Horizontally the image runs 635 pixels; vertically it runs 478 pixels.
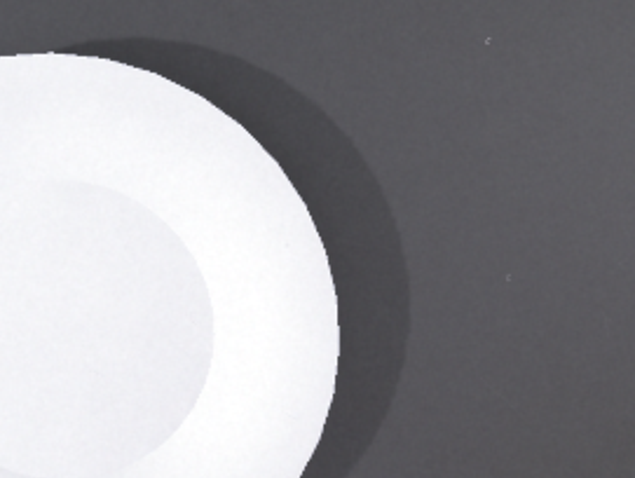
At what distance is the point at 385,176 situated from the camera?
28.7 centimetres

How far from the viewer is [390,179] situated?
28.7 cm

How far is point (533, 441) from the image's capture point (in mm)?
306

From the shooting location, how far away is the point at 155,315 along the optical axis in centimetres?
28.0

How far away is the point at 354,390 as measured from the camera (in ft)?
0.97

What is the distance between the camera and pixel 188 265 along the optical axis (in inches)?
10.97

